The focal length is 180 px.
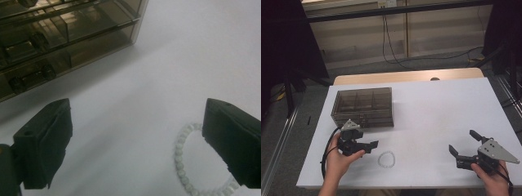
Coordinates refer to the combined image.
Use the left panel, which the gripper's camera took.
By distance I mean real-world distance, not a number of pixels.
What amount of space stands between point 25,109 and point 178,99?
0.14m

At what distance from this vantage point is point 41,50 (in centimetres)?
11.5

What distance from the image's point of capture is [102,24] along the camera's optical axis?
148 millimetres

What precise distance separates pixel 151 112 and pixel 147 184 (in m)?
0.06

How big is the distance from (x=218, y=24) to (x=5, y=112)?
0.29 m

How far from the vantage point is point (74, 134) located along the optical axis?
0.464 ft

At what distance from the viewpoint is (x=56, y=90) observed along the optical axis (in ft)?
0.51

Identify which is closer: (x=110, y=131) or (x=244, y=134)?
(x=244, y=134)

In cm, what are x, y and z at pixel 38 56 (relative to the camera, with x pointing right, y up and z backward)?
(-7.0, 3.1, -12.8)

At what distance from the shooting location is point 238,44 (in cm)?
25.3

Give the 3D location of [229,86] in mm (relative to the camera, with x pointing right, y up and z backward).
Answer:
(114, 14, -210)

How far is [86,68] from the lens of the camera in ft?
0.57

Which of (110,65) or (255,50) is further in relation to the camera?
(255,50)

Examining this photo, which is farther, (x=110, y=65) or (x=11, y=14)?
(x=110, y=65)

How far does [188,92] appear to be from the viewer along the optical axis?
0.19 metres

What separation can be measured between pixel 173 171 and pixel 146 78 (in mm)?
93

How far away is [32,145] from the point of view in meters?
0.06
